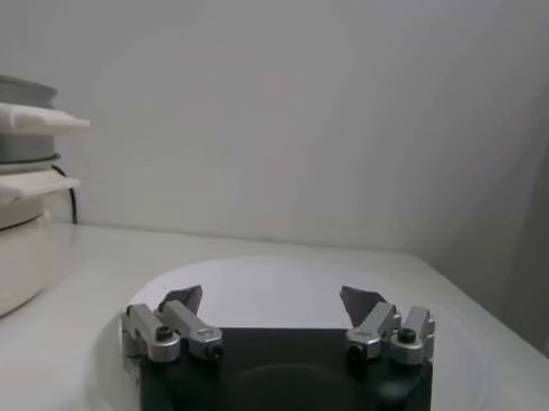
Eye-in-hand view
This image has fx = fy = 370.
Report the depth value at the surface at <436, 104>. Give it in millimeters. Answer in JSON. -> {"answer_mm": 660}
Distance of the surface at <543, 283> from the lens, in millimeters? Answer in JSON. -> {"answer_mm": 750}
How far does the surface at <539, 232> lie from the point of view of this shot, in millimeters? Answer in JSON. -> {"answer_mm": 724}
Is the gap between the camera and the surface at <291, 124> smaller than 1000 mm? Answer in JSON. -> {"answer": true}
